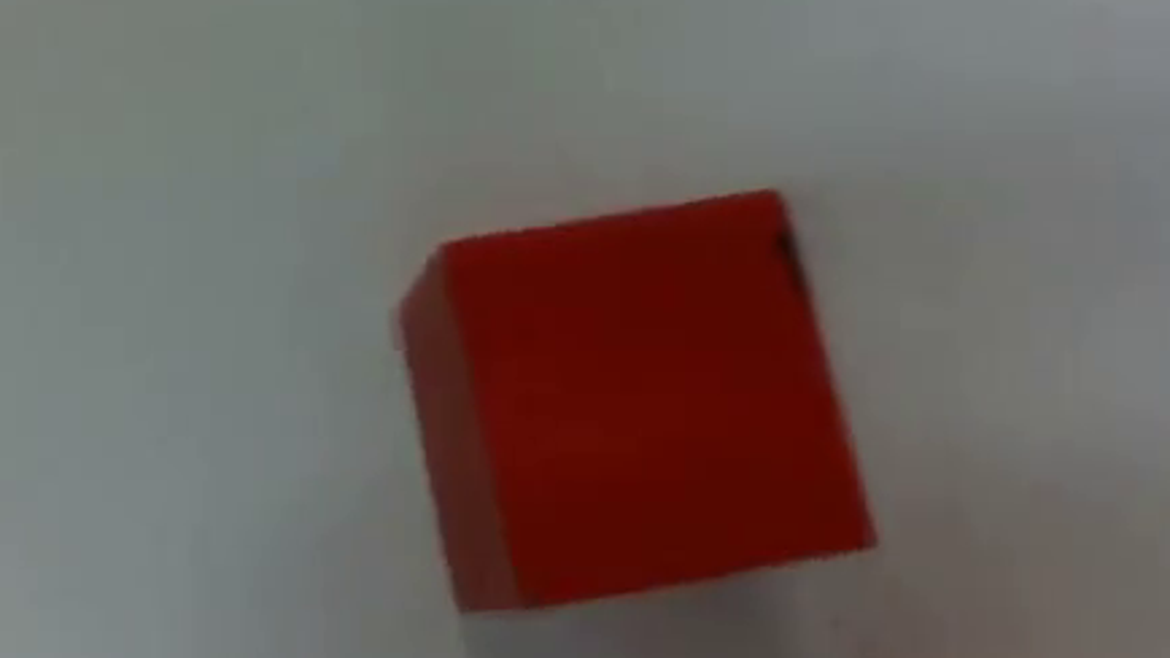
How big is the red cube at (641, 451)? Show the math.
Physical size ≈ 4.7 cm
Opposite edges: (600, 220), (665, 584)
Size in the image = √((665 - 600)² + (584 - 220)²) = 370 px
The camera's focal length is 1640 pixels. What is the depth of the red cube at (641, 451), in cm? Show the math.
Depth = focal length · physical size / size in the image = 1640 · 4.7 / 370 = 20.8 cm
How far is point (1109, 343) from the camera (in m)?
0.279
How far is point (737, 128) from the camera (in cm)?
27.7
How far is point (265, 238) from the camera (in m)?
0.262
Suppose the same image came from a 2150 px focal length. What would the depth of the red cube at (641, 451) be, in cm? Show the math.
Depth = focal length · physical size / size in the image = 2150 · 4.7 / 370 = 27.3 cm
